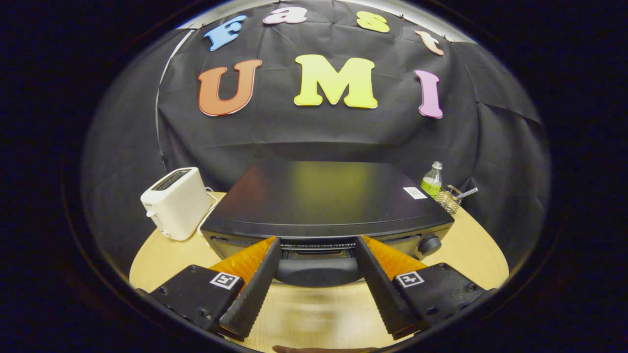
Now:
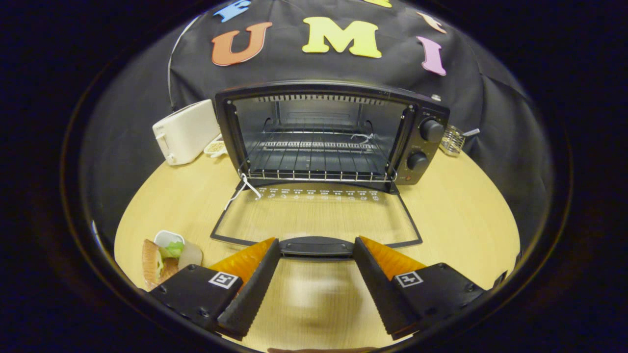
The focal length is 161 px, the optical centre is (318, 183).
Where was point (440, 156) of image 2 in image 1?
hidden
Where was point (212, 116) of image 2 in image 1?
[202, 190]
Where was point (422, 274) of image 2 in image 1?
on the gripper
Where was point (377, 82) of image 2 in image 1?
[372, 140]
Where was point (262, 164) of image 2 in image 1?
hidden
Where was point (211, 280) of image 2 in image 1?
on the gripper
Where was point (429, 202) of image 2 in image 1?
hidden
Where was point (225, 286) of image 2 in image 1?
on the gripper
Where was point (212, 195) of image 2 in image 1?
hidden
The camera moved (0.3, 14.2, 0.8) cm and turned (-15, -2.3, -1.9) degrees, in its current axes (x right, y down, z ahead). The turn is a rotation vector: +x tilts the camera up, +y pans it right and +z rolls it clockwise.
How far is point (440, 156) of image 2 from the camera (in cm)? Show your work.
In image 1: hidden, so can't triangulate
Depth ≈ 38.7 cm
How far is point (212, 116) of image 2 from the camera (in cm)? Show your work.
In image 1: (202, 190)
Lens distortion: too large to triangulate
Depth ≈ 37.4 cm
